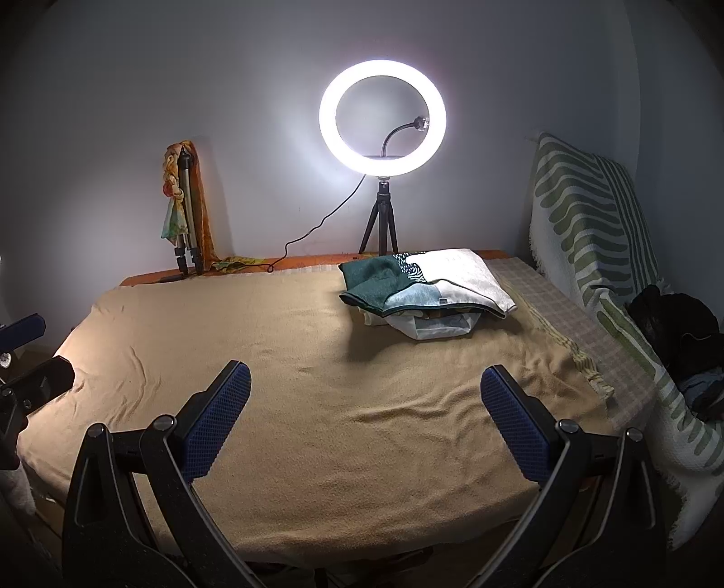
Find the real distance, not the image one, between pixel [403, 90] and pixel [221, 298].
Estimated: 605 mm.
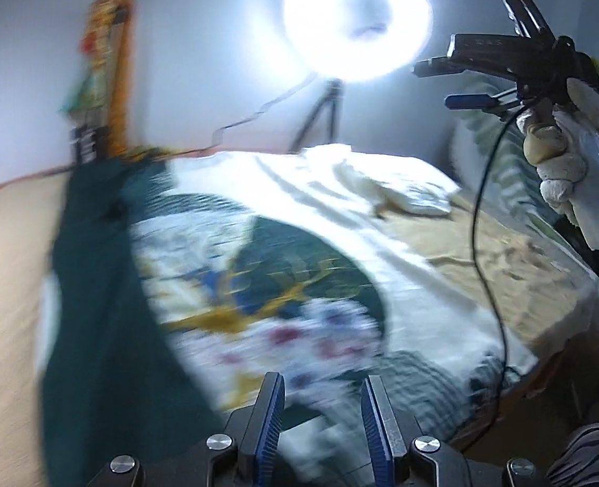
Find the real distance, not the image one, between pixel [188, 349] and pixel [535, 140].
Estimated: 313 mm.
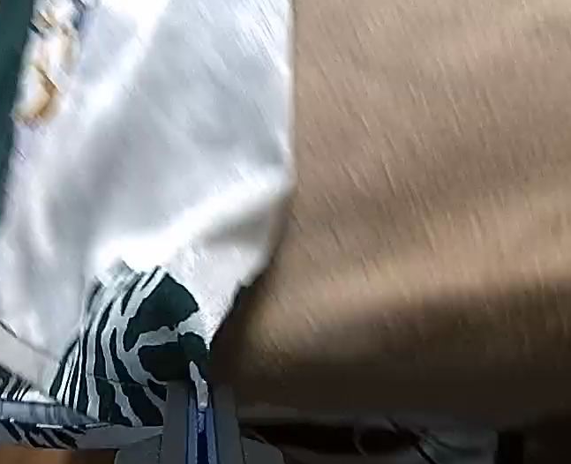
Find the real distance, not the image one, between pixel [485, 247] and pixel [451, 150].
Estimated: 21 mm.
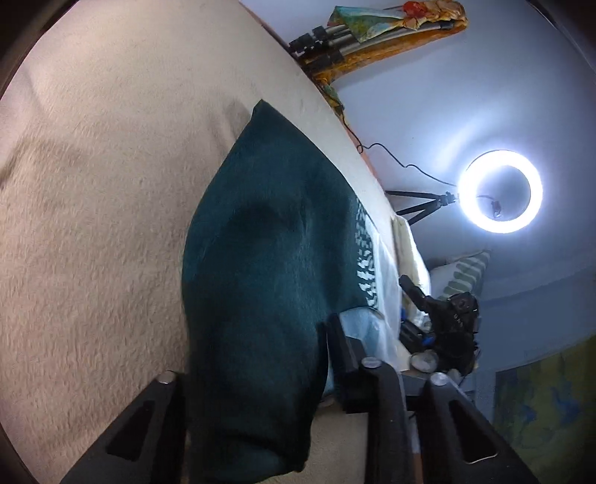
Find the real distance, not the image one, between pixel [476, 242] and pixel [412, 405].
Estimated: 1032 mm.
